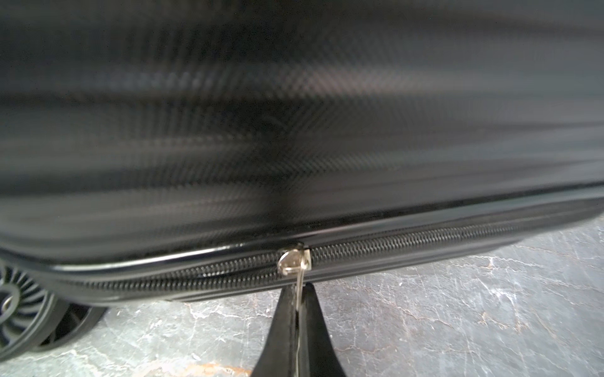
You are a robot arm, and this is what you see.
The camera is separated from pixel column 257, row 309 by 0.168 m.
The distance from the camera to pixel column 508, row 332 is 0.186 m.
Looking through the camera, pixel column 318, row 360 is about 0.060 m away.
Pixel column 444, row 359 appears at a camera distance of 0.168 m.
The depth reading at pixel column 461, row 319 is 0.186 m.
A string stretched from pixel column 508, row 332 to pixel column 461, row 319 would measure 0.041 m.
